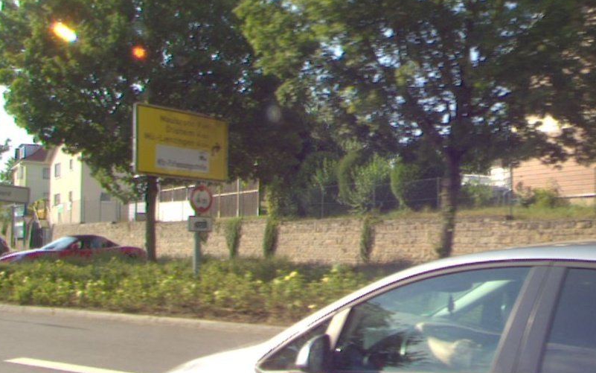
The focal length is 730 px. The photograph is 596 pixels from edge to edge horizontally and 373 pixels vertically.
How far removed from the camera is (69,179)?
73.6 meters

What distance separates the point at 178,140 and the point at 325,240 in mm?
12495

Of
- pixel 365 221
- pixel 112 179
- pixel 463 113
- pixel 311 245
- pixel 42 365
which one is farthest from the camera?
pixel 311 245

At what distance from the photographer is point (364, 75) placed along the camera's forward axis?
12.7m

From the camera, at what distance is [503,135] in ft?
37.8

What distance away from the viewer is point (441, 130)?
1288 cm

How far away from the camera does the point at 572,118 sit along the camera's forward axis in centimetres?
1127

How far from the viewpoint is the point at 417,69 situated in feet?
36.2

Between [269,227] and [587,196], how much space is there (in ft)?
45.4

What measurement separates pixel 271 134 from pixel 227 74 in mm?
1925

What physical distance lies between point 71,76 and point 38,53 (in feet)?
3.44

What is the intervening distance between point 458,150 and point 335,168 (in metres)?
19.1

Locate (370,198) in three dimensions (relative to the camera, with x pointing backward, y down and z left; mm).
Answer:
(-27908, 436, -2815)

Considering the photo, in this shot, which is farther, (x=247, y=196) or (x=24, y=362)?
(x=247, y=196)

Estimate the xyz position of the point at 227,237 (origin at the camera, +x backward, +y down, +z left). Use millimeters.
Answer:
(-34649, 2270, 3076)

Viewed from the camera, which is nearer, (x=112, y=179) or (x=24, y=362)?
(x=24, y=362)

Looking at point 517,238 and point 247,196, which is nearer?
point 517,238

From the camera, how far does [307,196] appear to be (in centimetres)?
3092

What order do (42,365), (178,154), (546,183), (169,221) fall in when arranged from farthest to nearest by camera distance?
1. (169,221)
2. (546,183)
3. (178,154)
4. (42,365)

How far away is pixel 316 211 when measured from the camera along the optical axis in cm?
3051

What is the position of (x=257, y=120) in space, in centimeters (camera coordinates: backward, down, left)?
(-1938, -161, 95)

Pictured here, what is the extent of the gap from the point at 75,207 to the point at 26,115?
185ft

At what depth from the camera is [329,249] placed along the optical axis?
27.6 meters
